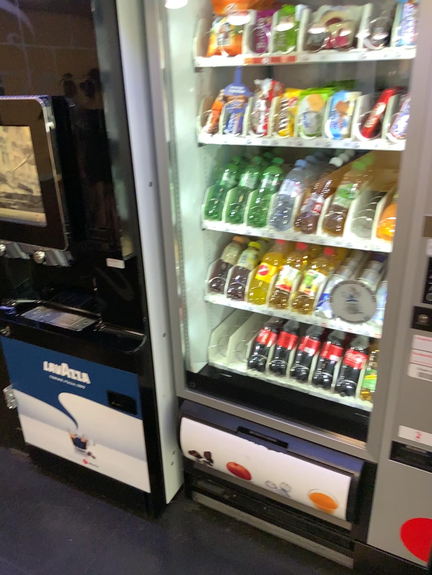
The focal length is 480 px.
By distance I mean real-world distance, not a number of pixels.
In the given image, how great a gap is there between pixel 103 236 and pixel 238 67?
0.73 m

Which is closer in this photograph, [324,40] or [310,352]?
[324,40]

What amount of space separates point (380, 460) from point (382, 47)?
43.7 inches

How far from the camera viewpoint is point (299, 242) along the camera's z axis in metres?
1.59

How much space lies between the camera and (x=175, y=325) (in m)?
1.63

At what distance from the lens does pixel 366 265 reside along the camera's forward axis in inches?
61.4

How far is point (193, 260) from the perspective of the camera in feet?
5.35

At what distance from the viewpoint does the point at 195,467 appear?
177 cm

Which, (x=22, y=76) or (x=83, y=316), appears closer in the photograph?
(x=22, y=76)

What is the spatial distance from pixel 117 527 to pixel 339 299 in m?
1.21

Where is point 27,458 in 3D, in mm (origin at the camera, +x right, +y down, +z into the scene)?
(-839, 791, 2135)

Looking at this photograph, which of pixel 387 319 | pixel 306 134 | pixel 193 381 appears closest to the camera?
pixel 387 319

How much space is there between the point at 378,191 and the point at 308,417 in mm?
808

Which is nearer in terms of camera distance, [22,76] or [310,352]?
[22,76]

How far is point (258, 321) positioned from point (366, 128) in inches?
35.6

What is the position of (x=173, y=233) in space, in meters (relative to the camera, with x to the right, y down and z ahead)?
(-0.13, -0.15, 1.50)

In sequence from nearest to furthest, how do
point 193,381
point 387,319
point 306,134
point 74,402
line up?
point 387,319, point 306,134, point 193,381, point 74,402

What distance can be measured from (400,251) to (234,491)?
3.72ft

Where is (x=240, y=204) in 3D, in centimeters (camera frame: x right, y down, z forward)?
(8, -25, 154)

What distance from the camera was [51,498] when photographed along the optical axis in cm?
193

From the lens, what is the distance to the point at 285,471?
148 cm

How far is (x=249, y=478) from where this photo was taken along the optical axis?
1.59m

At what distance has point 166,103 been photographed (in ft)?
4.38
